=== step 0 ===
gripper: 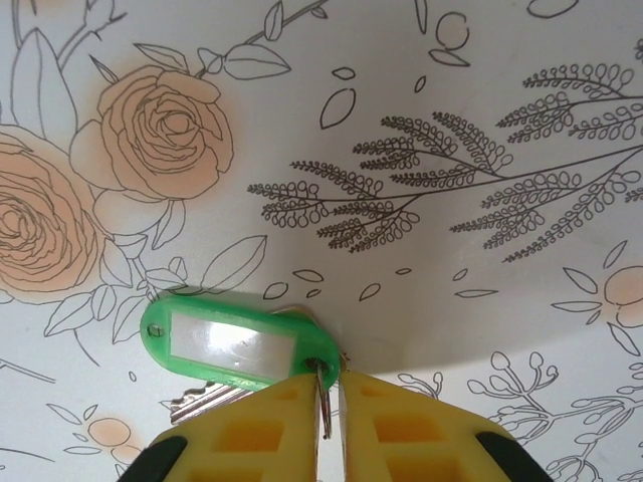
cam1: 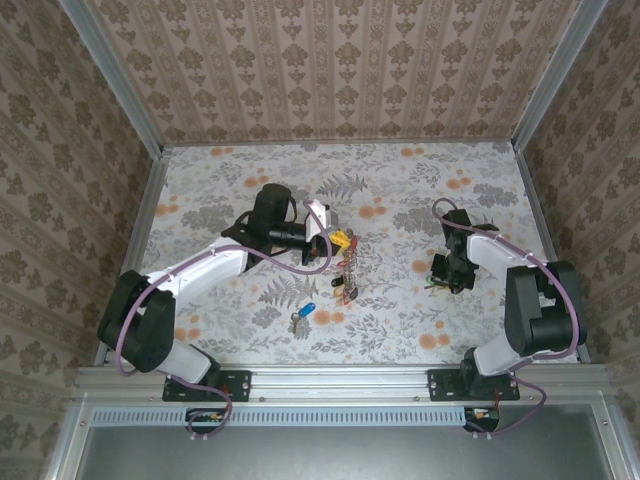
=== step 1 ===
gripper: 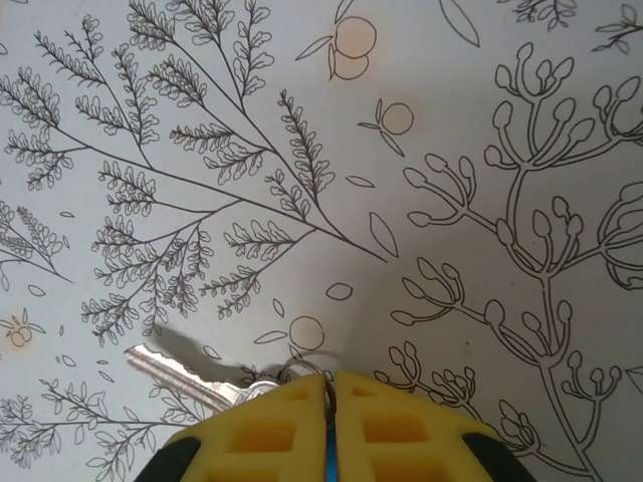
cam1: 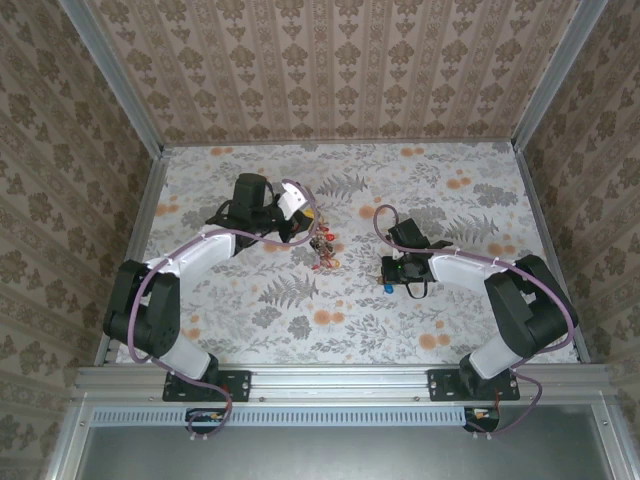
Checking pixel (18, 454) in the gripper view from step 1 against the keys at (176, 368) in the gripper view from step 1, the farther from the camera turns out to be pixel (18, 454) in the gripper view from step 1.
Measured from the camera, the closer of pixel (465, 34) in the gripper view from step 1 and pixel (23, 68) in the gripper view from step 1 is pixel (465, 34) in the gripper view from step 1.
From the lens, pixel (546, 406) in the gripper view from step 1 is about eight centimetres away.
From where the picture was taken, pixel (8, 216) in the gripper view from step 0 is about nine centimetres away.
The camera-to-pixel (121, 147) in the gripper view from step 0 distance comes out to eight centimetres.
